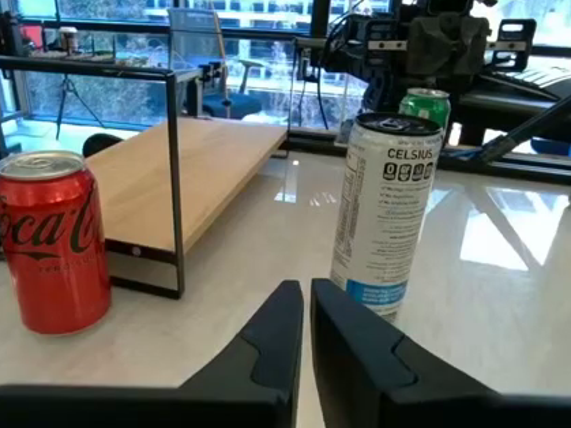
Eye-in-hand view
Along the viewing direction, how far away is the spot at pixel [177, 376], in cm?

27.8 cm

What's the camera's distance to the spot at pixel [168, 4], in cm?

309.4 cm

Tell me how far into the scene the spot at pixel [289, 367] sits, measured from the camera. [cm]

6.4 cm

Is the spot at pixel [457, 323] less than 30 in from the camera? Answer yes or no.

yes

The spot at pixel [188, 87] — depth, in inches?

90.5 in

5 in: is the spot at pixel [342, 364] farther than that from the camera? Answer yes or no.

no

